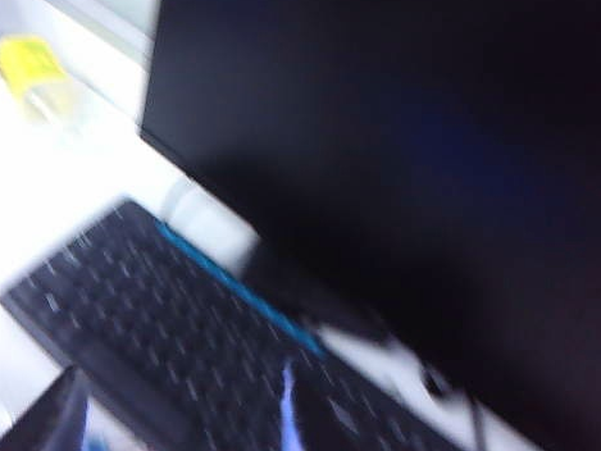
The camera is separated from the keyboard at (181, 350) by 45.4cm.
I need to move sideways to line up with the keyboard, and the move is 4.5cm left.
